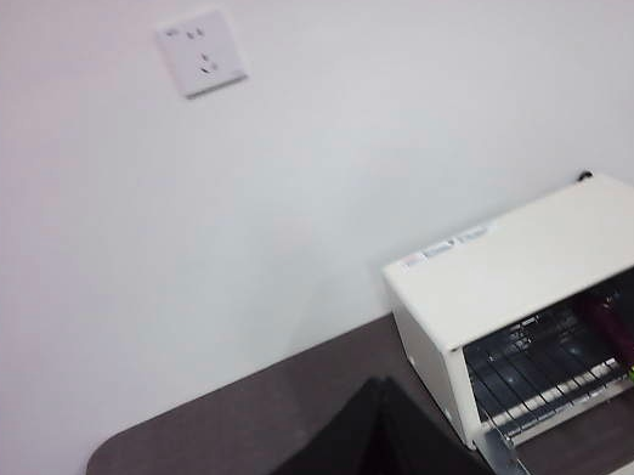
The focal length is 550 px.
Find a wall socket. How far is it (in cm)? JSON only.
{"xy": [198, 47], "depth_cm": 71.3}
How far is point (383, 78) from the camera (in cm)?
81.1
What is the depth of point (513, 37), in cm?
84.9
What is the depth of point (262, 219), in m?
0.852
